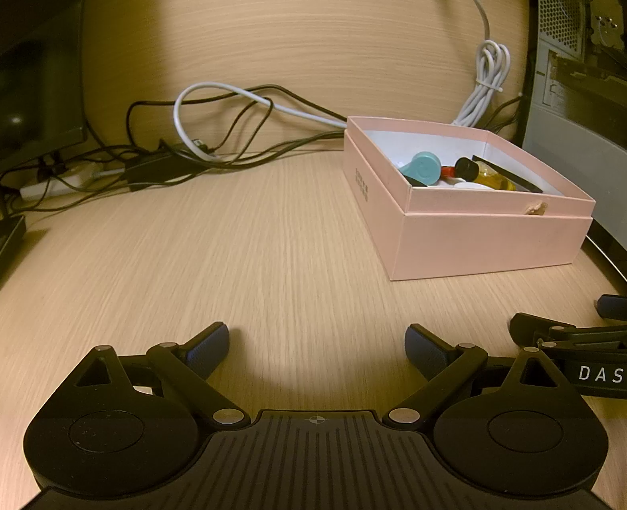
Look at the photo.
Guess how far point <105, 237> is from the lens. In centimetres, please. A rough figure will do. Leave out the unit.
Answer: 24
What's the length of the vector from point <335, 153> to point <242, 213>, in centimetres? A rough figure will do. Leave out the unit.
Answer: 20
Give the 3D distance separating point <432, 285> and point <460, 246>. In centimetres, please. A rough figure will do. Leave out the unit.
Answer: 3
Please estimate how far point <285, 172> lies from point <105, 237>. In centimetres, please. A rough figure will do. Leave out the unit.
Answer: 21
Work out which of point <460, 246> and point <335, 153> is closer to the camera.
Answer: point <460, 246>
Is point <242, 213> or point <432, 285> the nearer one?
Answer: point <432, 285>
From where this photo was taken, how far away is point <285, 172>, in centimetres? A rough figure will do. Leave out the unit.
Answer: 34
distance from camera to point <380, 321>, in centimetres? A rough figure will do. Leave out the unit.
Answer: 17
